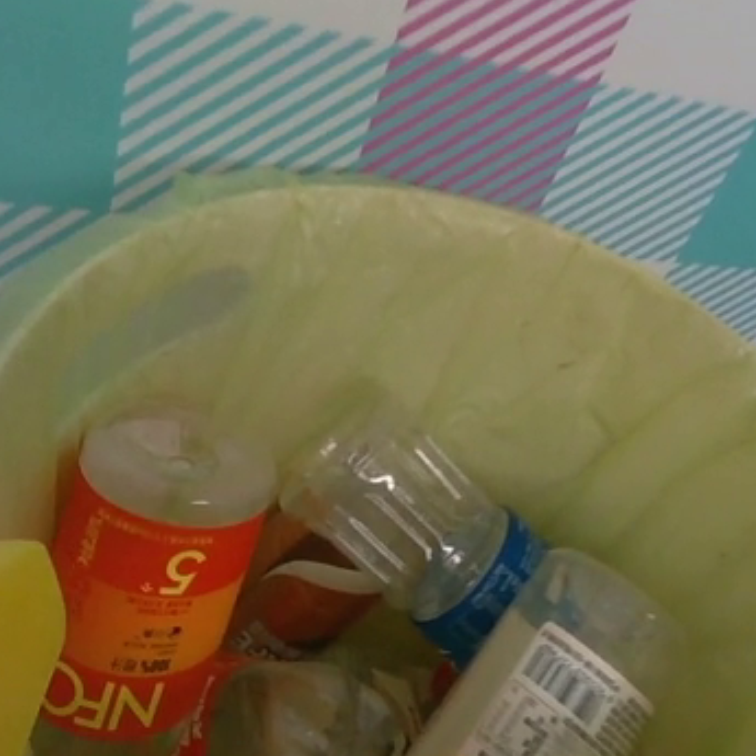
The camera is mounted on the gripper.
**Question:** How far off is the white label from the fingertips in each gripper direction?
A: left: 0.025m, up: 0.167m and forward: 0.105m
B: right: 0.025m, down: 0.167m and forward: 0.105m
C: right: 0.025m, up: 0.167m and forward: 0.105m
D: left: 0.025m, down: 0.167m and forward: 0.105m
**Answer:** B

